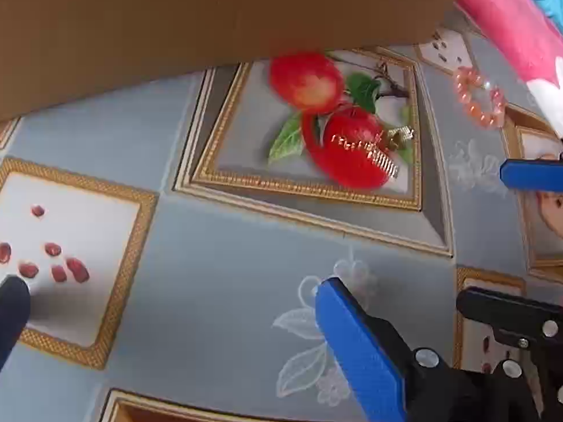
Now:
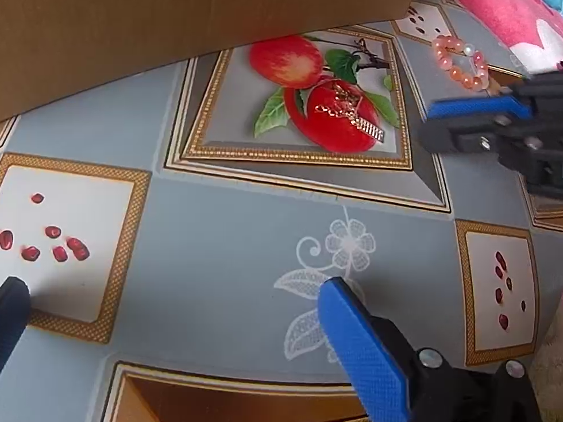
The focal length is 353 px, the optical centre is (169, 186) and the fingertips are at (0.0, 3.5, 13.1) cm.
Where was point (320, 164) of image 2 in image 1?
[331, 199]
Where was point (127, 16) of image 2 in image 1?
[147, 24]
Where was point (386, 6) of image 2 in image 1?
[412, 31]
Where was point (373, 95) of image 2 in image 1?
[390, 126]
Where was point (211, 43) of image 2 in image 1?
[231, 55]
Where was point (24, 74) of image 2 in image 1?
[32, 74]
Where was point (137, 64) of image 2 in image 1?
[152, 71]
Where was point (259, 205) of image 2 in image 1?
[267, 238]
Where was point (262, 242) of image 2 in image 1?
[266, 278]
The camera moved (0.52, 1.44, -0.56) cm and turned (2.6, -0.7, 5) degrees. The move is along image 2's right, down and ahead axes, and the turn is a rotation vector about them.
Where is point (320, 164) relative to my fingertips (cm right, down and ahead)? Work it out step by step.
In image 1: (331, 199)
Lens distortion: large, but it mostly cancels out here
Corrected for the turn = (331, 199) rotated by (-2.6, 0.7, -5) degrees = (338, 201)
Shift in y = 201 − 164 = 37 px
Pixels from centre = 201 − 186 = 15 px
Depth = (focal length × move down − pixels from centre × move ahead) / shift = (353 × 1.44 − 15 × (-0.56)) / 37 = (508.32 − (-8.4)) / 37 = 516.72 / 37 = 14.0 cm
Right of the camera ≈ 6.4 cm
Down from the camera ≈ -0.9 cm
Offset = (right, down, depth) − fingertips = (6.4, -0.9, 14.0) − (0.0, 3.5, 13.1) = (6.4, -4.4, 0.9) cm
Between the fingers? no
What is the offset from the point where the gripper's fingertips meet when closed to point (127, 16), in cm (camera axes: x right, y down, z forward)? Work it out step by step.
In image 1: (147, 24)
Lens distortion: too large to triangulate
Estimated depth ≈ 13.1 cm
Right of the camera ≈ -1.7 cm
Down from the camera ≈ -6.9 cm
Offset = (right, down, depth) − fingertips = (-1.7, -6.9, 13.1) − (0.0, 3.5, 13.1) = (-1.7, -10.4, 0.0) cm
Between the fingers? no
